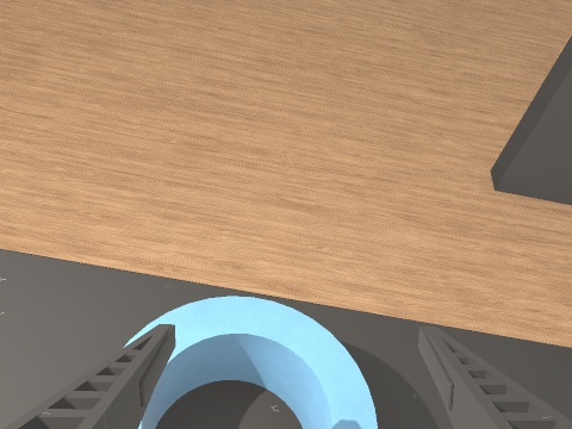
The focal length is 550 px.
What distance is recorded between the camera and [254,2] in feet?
7.25

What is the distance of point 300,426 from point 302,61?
1.84m

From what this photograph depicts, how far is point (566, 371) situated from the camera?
0.31 meters

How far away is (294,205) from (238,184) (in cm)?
16.8

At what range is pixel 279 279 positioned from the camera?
1335 mm

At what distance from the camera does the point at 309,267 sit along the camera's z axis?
1.37 meters

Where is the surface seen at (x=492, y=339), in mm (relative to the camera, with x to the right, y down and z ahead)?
(123, 74, 321)

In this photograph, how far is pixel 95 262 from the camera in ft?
4.22

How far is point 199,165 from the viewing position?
1.55 meters

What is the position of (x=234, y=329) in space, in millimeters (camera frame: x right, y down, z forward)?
(-23, 52, 246)

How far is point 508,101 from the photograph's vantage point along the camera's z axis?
2024mm

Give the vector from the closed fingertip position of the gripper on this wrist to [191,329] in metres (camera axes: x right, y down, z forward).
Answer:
(-0.045, 0.014, 0.079)

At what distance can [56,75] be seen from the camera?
1.71 m

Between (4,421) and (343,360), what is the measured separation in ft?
0.51

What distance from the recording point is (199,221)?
1417 mm

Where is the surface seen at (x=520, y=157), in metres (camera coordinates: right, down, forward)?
(0.679, -0.164, 1.569)

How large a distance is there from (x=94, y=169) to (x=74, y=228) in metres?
0.20

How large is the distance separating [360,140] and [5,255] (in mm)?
1506

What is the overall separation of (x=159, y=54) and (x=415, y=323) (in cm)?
174.4
